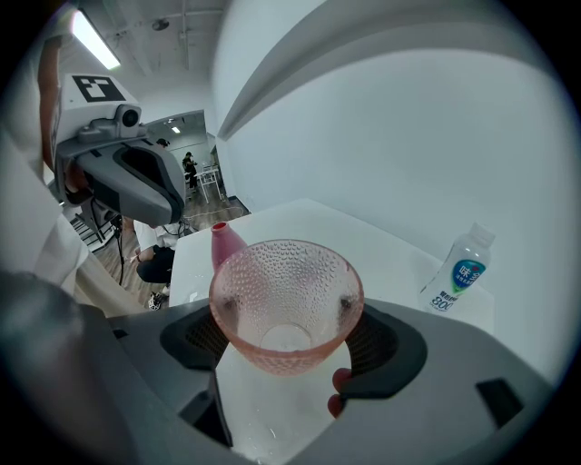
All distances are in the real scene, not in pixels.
I want to know how far pixel (318, 213) is from pixel (222, 172). No need to be exact.
Answer: 317 centimetres
Pixel (387, 233) — depth? No need to be exact.
Answer: 38 centimetres
Out of pixel (286, 312) and pixel (389, 234), which one is the farther away?
Answer: pixel (389, 234)
